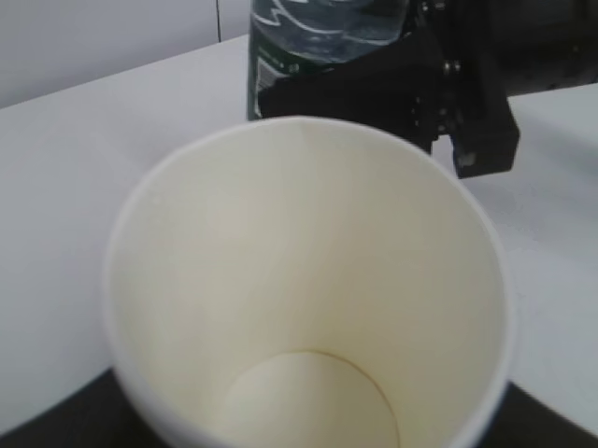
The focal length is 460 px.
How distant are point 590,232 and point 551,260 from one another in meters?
0.047

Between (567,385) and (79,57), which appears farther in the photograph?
(79,57)

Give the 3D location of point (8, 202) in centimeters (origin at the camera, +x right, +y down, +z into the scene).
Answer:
(-18.2, -0.4, 29.1)

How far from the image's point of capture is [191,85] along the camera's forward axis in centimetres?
41.3

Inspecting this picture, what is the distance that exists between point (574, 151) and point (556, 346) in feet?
0.688

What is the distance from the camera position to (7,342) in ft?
0.722

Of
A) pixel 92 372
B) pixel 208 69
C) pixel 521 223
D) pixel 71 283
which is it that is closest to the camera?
pixel 92 372

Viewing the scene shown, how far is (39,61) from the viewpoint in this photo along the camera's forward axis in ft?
1.252

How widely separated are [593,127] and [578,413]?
0.298 meters

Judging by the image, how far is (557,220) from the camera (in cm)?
32.4

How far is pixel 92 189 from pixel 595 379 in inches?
12.25

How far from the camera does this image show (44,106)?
1.218 ft

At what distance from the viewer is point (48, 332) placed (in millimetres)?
225

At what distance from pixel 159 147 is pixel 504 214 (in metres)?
0.253

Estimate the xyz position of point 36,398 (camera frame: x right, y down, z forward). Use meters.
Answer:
(-0.114, 0.082, 0.202)

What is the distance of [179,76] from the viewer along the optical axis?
0.424 meters

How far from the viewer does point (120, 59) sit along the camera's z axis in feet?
1.409

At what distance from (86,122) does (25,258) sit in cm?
13.8

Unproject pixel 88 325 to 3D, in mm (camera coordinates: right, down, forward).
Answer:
(-104, 58, 230)

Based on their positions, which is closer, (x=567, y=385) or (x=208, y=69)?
(x=567, y=385)

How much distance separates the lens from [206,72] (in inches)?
17.02

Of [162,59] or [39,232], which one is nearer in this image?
[39,232]

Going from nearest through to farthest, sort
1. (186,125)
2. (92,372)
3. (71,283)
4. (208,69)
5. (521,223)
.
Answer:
(92,372)
(71,283)
(521,223)
(186,125)
(208,69)
